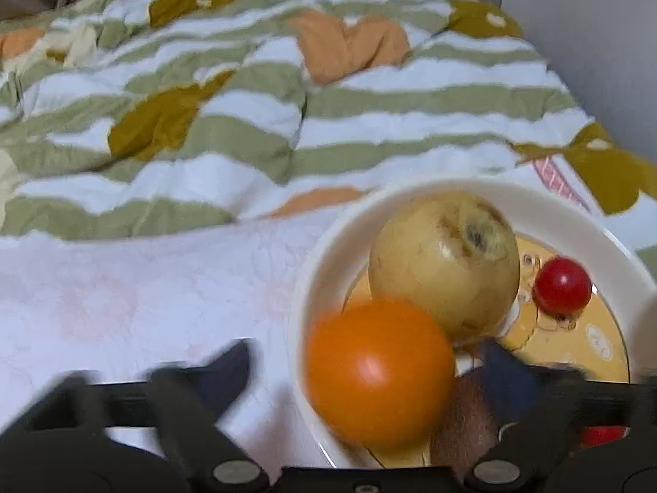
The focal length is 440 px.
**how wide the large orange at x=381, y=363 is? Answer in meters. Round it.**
0.05

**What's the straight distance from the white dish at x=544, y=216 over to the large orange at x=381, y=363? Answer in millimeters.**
156

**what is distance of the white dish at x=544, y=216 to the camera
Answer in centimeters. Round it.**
25

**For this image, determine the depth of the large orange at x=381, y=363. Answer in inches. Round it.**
6

